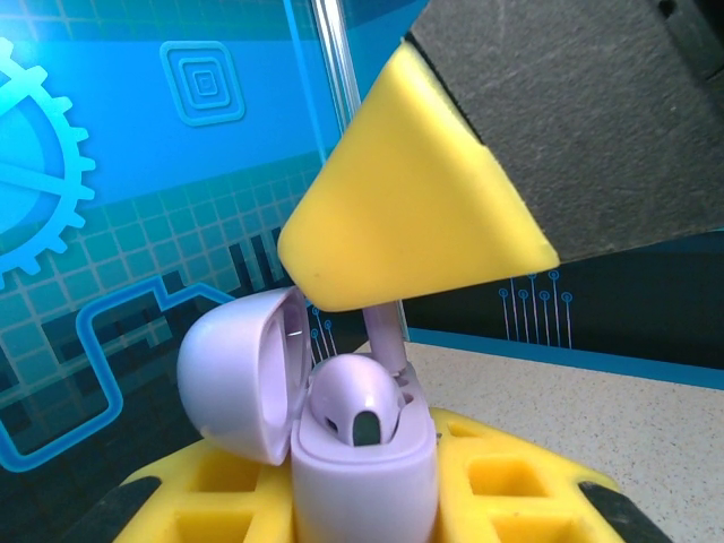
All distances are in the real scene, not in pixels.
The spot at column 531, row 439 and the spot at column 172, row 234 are 555 millimeters apart.
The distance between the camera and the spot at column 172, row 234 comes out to 614 millimeters.
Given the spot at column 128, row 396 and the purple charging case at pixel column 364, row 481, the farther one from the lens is the spot at column 128, row 396.
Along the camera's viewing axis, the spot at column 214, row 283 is 663 millimeters out.
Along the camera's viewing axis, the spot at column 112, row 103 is 552 millimeters out.
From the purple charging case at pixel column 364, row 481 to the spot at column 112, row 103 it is 634 millimeters.
